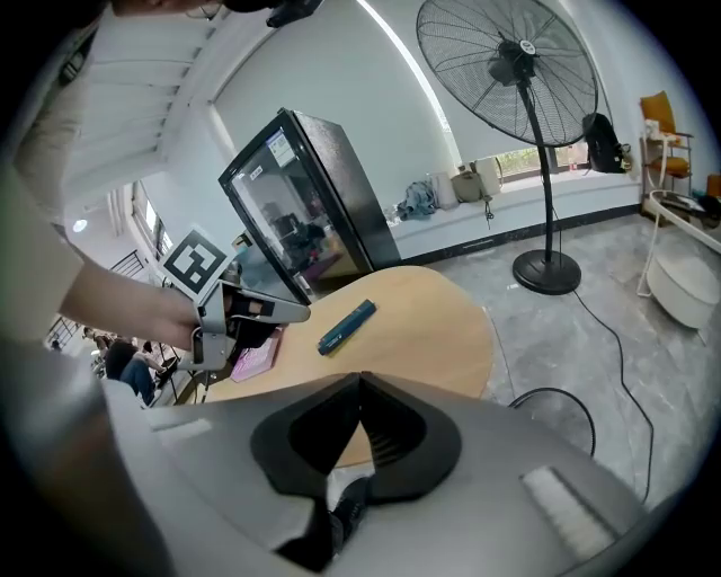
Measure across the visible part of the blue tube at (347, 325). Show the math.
Real span ≈ 17.1 cm
Endpoints: (319, 351), (374, 303)
Apparent span = √((374 − 319)² + (351 − 303)²) = 73 px
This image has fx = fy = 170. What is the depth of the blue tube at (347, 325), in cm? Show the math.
Depth = focal length × real span ÷ apparent span = 170 × 17.1 ÷ 73 = 39.8 cm
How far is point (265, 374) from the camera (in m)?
0.406
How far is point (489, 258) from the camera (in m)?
1.022
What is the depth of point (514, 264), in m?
0.829
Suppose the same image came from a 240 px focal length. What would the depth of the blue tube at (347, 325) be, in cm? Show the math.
Depth = focal length × real span ÷ apparent span = 240 × 17.1 ÷ 73 = 56.2 cm
